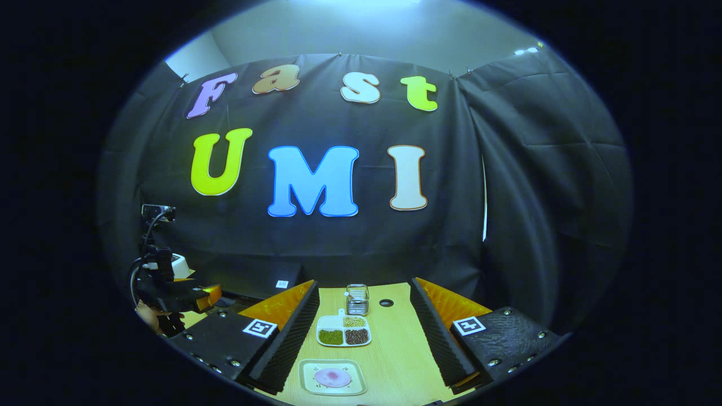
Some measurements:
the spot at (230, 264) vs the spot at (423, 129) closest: spot at (230, 264)
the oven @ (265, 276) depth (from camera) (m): 0.420
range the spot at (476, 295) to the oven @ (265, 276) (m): 0.880
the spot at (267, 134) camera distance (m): 0.533
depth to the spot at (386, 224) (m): 0.636
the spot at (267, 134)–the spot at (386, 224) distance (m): 0.578
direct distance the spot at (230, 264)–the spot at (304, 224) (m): 0.315
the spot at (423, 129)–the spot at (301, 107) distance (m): 0.474
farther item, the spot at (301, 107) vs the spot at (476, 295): spot at (476, 295)
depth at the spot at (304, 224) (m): 0.593
